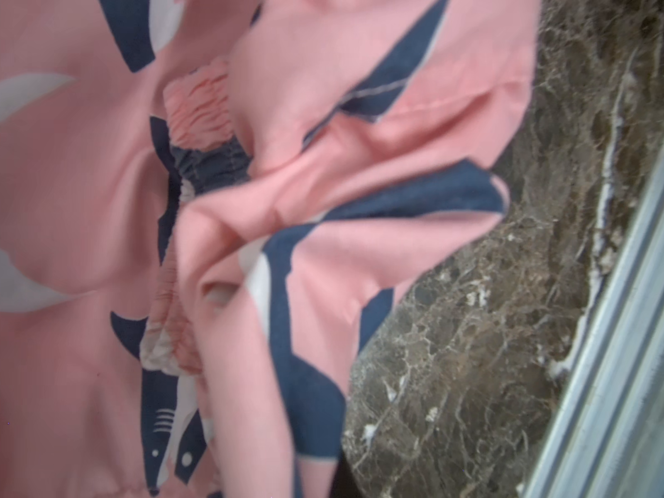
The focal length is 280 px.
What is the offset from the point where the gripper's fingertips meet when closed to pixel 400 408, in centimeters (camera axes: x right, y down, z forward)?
(4.8, 3.2, 6.5)

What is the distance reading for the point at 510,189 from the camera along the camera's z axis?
0.536 feet

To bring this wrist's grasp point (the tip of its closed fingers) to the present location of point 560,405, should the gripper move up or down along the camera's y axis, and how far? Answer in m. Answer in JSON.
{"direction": "down", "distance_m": 0.040}

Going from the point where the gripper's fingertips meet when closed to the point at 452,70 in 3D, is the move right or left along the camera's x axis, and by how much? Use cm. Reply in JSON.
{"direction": "right", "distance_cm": 3.7}

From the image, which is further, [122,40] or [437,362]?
[437,362]

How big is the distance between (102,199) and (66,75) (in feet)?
0.159

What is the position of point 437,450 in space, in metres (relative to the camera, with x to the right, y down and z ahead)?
(0.059, 0.108, 0.169)

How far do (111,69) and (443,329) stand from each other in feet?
0.635

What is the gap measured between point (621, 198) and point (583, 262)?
41 millimetres

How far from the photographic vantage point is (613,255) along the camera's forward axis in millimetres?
188

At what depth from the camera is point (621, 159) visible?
18.2 centimetres

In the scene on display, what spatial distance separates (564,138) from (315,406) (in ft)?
0.626

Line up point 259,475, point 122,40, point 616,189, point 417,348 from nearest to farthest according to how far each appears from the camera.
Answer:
point 259,475 → point 122,40 → point 417,348 → point 616,189

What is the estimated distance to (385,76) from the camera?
60 mm

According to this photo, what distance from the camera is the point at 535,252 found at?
17.2cm

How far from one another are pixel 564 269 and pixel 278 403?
0.620ft

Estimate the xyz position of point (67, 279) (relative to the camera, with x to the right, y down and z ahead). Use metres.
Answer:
(-0.114, 0.013, 0.107)

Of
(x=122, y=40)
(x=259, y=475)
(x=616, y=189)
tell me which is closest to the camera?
(x=259, y=475)

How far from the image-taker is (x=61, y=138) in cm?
10.0

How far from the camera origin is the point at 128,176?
0.104 meters

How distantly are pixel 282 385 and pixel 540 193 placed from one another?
0.175 metres

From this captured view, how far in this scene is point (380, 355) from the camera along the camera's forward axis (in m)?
0.152

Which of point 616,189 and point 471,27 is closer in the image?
point 471,27

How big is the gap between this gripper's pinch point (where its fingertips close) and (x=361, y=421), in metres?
0.074

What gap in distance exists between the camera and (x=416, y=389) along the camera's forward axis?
0.527 feet

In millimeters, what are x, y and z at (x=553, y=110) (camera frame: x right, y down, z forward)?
(117, -70, 165)

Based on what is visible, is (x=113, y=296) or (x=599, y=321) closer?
(x=113, y=296)
